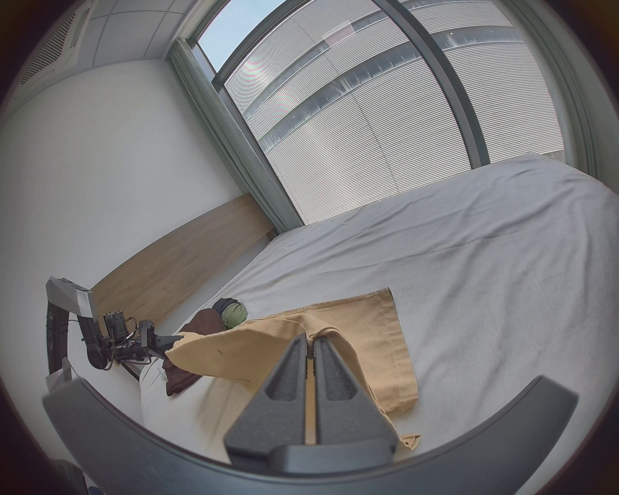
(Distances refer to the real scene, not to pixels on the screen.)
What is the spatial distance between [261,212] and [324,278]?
1.12 metres

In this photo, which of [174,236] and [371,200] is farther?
[371,200]

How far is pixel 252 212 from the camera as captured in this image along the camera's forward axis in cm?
138.1

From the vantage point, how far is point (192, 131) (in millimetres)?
1097

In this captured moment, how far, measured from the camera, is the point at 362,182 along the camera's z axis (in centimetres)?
109.2

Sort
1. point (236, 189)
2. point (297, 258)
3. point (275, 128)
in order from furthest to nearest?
point (236, 189)
point (275, 128)
point (297, 258)

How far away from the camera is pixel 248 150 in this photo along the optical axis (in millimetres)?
1157

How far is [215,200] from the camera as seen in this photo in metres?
1.20

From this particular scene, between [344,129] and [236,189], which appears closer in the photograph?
[344,129]

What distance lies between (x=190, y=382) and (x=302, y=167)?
4.496 ft

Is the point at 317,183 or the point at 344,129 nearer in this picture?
the point at 344,129

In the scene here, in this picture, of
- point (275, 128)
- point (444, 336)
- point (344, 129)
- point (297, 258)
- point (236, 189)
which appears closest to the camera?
point (444, 336)

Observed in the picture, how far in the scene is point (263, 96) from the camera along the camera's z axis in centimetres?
100.6

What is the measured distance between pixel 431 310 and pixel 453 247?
0.19 metres

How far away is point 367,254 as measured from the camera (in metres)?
0.51

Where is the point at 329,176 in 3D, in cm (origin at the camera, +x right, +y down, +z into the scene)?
(14.8, -52.6, 116.9)

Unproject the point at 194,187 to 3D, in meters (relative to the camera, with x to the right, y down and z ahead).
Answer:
(-0.867, -0.456, 1.079)

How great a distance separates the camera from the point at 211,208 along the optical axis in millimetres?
1159

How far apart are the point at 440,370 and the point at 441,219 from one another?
460 mm

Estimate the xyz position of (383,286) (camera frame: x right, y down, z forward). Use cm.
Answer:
(17.1, 8.8, 35.9)

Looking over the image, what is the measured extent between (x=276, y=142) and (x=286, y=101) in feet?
1.08

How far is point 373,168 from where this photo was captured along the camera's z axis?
101.0 cm

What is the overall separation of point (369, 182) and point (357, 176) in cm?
9.7
